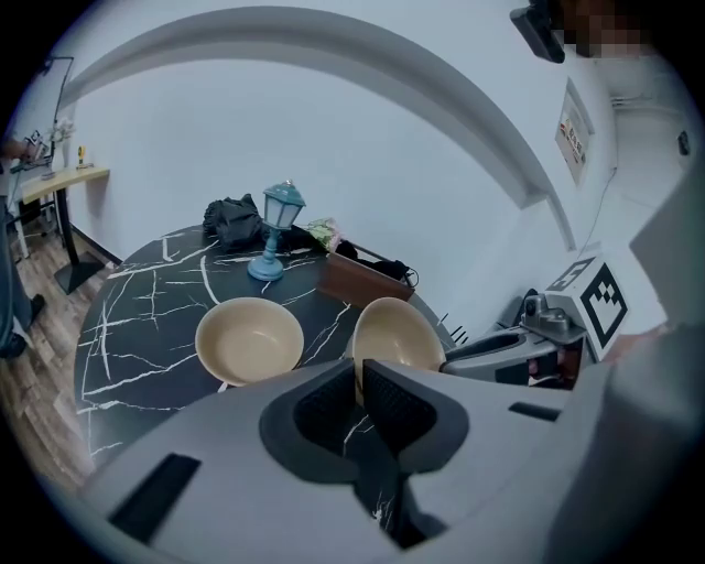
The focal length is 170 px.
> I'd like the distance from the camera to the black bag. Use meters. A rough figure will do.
approx. 0.31 metres
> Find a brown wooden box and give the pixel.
(364, 277)
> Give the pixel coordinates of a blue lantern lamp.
(275, 229)
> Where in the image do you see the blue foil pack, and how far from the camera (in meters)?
I don't see the blue foil pack anywhere in the frame.
